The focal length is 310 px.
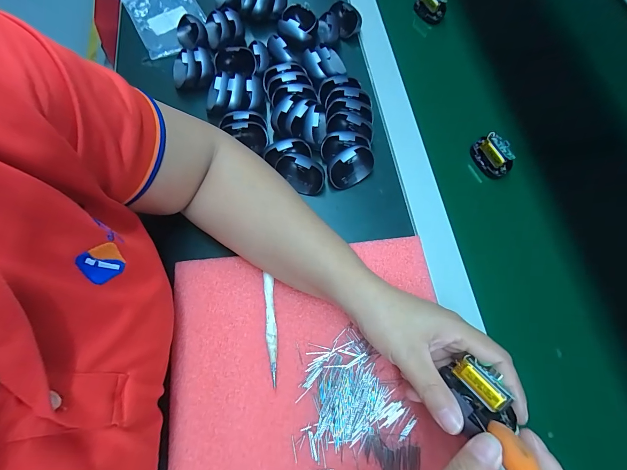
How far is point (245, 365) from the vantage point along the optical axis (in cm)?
29.3

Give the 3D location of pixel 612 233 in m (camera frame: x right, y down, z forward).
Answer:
(0.568, -0.003, 0.591)

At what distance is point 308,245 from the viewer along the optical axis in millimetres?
276

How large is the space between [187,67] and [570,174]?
700 millimetres

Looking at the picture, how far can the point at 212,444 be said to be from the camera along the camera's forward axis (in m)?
0.270

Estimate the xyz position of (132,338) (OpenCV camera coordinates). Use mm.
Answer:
(-123, 71, 213)

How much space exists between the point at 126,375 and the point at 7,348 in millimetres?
73

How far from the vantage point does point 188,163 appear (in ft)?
0.921

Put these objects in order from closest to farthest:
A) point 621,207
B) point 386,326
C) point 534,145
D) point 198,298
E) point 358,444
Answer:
1. point 386,326
2. point 358,444
3. point 198,298
4. point 621,207
5. point 534,145

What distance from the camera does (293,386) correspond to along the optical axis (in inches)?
11.31

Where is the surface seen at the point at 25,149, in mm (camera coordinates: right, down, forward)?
(-146, -43, 158)

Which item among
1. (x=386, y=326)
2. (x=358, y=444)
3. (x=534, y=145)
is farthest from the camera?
(x=534, y=145)

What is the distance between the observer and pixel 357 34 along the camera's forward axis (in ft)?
1.493

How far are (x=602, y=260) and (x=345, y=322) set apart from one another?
620 millimetres

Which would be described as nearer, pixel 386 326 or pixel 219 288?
pixel 386 326

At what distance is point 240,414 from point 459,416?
181 mm

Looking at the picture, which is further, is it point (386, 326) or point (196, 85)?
point (196, 85)

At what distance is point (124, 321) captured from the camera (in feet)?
0.683

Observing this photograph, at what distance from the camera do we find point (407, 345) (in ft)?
0.777

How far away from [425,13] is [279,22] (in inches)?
9.38

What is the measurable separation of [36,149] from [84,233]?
5.0 cm

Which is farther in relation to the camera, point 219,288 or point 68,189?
point 219,288

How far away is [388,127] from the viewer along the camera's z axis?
409mm
